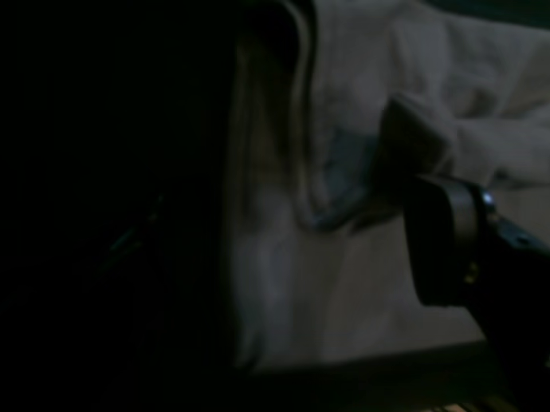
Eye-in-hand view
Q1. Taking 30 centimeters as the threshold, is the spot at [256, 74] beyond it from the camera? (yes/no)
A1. No.

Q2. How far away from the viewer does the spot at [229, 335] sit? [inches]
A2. About 5.5 inches.

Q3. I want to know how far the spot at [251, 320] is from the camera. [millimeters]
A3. About 142 millimeters.

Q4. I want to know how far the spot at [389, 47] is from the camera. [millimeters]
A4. About 126 millimeters.

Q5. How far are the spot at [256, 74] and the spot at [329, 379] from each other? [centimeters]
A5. About 14.8 centimeters.

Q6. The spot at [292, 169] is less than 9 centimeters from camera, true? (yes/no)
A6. No.

